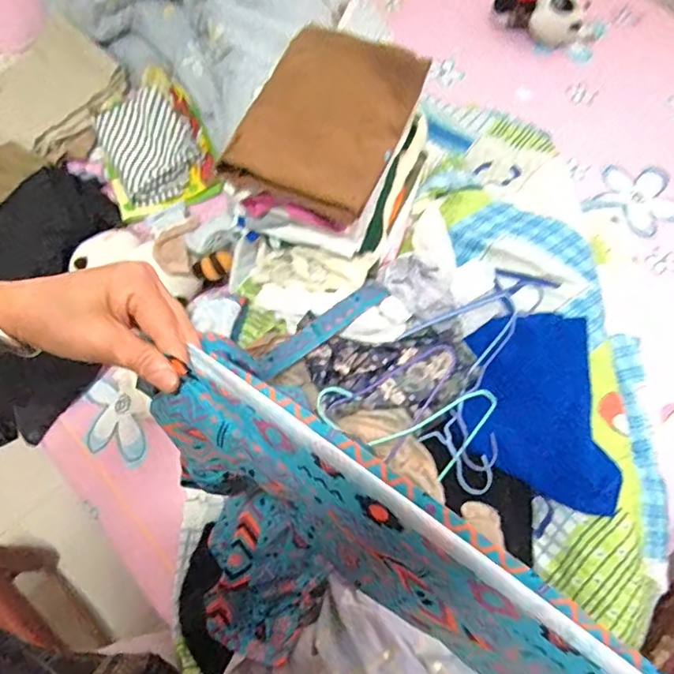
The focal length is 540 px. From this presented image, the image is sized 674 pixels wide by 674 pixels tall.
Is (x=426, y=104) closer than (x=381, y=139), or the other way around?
(x=381, y=139)

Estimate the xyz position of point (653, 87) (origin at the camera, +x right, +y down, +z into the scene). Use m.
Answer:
(0.649, -0.511, 1.103)

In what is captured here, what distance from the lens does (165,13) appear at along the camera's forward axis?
3.440 feet

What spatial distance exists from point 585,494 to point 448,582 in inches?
17.05

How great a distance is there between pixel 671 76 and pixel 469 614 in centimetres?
121.8

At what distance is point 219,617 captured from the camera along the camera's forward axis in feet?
2.327

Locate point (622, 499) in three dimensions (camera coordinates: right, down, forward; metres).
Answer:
(0.346, 0.197, 0.652)

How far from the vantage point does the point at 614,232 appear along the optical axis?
933 mm

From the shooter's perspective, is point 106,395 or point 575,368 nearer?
point 575,368

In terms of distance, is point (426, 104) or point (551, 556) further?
point (426, 104)

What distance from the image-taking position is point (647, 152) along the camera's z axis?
1.042 m

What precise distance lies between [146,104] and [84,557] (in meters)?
1.083

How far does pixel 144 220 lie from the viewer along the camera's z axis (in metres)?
1.031

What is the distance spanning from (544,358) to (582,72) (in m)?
0.738

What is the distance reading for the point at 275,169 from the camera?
2.039ft

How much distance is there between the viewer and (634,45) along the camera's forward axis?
1153mm

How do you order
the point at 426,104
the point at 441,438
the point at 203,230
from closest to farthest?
the point at 441,438
the point at 203,230
the point at 426,104

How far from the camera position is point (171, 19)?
3.410 feet

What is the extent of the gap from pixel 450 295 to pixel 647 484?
1.228 feet

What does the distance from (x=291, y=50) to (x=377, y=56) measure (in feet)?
0.401

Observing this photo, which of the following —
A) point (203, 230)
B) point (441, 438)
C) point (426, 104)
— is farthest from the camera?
point (426, 104)

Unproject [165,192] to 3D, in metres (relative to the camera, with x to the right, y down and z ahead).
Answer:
(-0.337, -0.284, 1.054)

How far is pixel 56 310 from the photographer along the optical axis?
314mm
